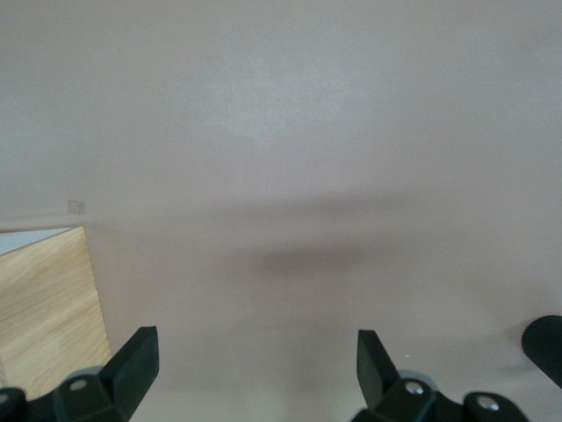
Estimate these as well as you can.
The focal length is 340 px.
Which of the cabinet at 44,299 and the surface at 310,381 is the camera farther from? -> the surface at 310,381
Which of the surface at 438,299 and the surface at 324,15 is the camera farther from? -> the surface at 438,299
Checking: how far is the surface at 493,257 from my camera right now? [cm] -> 55.9cm
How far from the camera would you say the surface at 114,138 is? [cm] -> 54.2cm
